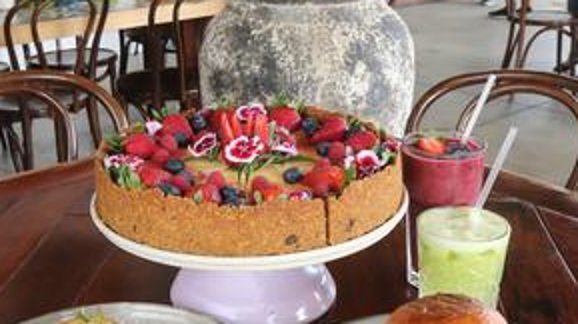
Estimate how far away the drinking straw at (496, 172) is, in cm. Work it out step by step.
Opposite edges: (515, 126), (476, 210)
Physical size ~ 11.9 cm
Apparent size = sqrt((515 - 476)**2 + (210 - 126)**2) = 93 px
Focal length ~ 840 px
Distance = focal length * physical size / apparent size = 840 * 11.9 / 93 = 107.5 cm
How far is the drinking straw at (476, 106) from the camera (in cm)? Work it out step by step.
Opposite edges: (494, 74), (461, 142)
Physical size ~ 11.9 cm
Apparent size = sqrt((494 - 461)**2 + (142 - 74)**2) = 76 px
Distance = focal length * physical size / apparent size = 840 * 11.9 / 76 = 131.5 cm
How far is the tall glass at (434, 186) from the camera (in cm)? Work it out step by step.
Opposite edges: (418, 132), (418, 287)
Physical size ~ 23.6 cm
Apparent size = 287 - 132 = 155 px
Distance = focal length * physical size / apparent size = 840 * 23.6 / 155 = 127.9 cm
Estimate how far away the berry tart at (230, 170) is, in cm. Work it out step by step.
Opposite edges: (93, 191), (403, 172)
Physical size ~ 38.8 cm
Apparent size = sqrt((403 - 93)**2 + (191 - 172)**2) = 311 px
Distance = focal length * physical size / apparent size = 840 * 38.8 / 311 = 104.8 cm
